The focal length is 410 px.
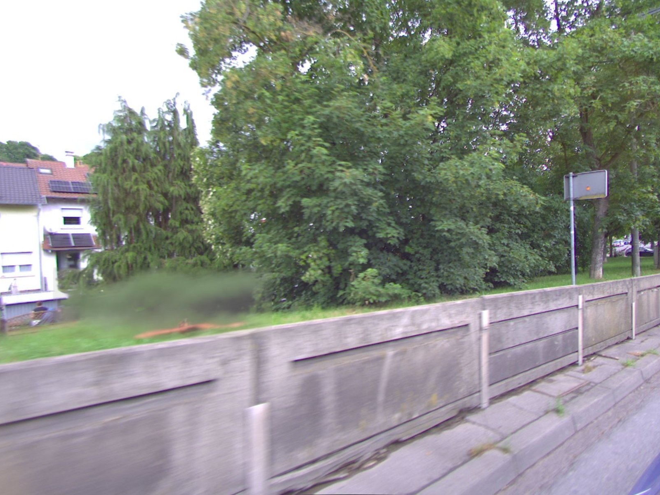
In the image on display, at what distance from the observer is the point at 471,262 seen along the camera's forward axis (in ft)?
29.0

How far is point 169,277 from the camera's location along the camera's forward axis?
582 inches

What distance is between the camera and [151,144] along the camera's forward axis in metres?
18.4

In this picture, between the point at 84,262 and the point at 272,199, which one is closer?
the point at 272,199

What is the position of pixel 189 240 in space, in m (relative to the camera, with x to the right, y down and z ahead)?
(-6.45, -0.31, 19.21)

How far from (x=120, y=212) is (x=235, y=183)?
1002 centimetres

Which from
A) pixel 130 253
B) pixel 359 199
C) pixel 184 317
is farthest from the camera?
pixel 130 253

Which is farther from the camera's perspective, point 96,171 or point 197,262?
point 197,262

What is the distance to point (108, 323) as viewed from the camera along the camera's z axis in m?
13.1

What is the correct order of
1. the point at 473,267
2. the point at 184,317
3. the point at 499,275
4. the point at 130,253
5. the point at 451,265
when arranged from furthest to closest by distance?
the point at 130,253 > the point at 184,317 > the point at 499,275 > the point at 473,267 > the point at 451,265

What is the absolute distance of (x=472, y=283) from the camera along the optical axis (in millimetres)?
10699

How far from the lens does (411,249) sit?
28.8 feet

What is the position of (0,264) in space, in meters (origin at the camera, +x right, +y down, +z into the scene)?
(-19.35, 0.97, 25.16)

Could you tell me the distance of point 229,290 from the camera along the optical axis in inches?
639

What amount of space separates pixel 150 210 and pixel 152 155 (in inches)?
93.1

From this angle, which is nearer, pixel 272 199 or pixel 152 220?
pixel 272 199

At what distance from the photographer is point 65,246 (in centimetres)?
2637

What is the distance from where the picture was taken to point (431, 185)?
7.88m

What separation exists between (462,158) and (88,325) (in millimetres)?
13034

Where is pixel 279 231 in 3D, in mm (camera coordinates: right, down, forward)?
(-1161, -363, 9696)

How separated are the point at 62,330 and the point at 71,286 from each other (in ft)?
20.9

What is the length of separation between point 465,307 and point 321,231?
10.6 ft

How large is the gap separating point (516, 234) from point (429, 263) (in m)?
5.07
